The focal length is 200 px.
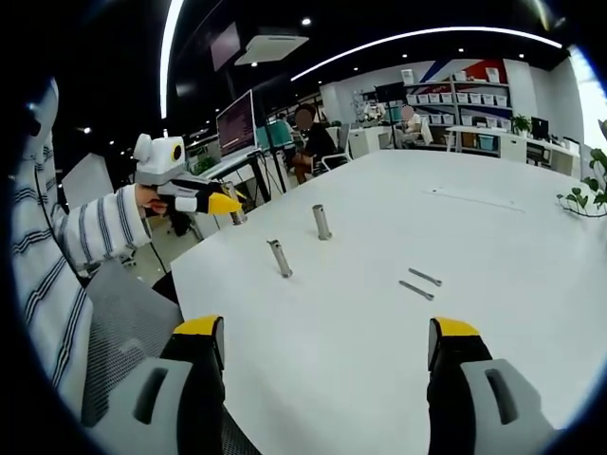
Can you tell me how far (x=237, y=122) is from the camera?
678 mm

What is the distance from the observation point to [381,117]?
11.787ft

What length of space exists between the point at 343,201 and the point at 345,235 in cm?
17.0

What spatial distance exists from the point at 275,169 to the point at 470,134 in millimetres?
4359

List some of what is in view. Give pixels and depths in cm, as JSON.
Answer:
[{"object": "monitor", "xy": [235, 122], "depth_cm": 68.7}]

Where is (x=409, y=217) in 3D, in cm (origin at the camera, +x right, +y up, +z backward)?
(18.3, 2.9, -36.8)

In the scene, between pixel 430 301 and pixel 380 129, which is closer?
pixel 430 301

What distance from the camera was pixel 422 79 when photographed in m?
3.393

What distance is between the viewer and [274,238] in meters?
0.427

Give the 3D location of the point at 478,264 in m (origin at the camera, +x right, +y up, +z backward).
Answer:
(0.227, -0.046, -0.212)

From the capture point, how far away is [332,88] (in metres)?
4.790

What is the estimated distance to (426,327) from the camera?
17.1 centimetres

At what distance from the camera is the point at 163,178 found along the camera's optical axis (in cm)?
21.0

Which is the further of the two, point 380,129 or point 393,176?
point 380,129

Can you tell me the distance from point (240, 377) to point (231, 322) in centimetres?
9.0

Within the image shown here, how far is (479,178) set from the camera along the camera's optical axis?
454 millimetres

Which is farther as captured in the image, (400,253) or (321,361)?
(400,253)

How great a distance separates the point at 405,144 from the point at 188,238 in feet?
14.222
